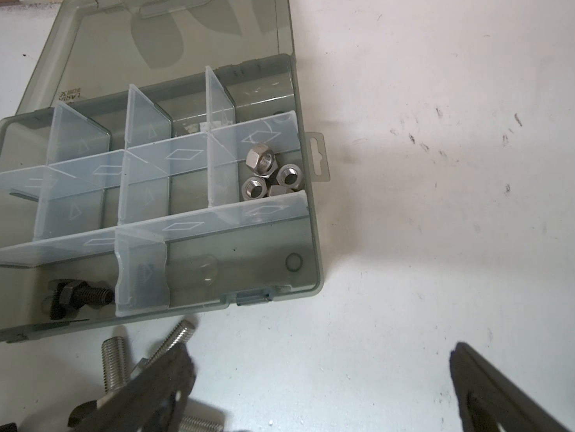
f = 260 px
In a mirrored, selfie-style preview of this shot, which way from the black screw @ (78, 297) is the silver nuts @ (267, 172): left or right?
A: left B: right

A

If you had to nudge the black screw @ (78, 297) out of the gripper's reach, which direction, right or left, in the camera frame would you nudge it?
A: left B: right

A

